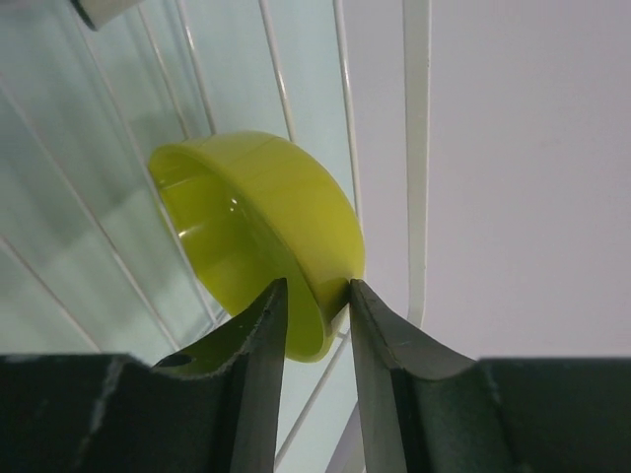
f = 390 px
Need the farther of the spot at pixel 448,67 and the spot at pixel 65,399 from the camera.
spot at pixel 448,67
Is the spot at pixel 240,97 nearer to the point the photo was taken from than the spot at pixel 312,125? Write 1 for yes and 0 for no.
1
depth from camera for the yellow-green bowl @ 261,202
[m] A rough figure will do. Just the number.
0.12
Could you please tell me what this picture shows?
A dark two-fingered gripper is at the rim of a yellow-green bowl that is tilted on its side among white rods.
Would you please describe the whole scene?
A yellow-green bowl rests on its side among thin white rods that look like part of a wire rack. Two dark gripper fingers reach up from the bottom of the view to the bowl's rim. The surroundings are pale and plain, with part of a greyish object in the upper left.
Which one is closer up, the spot at pixel 79,95 or the spot at pixel 144,227?
spot at pixel 79,95
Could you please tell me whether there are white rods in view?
Yes, there are several.
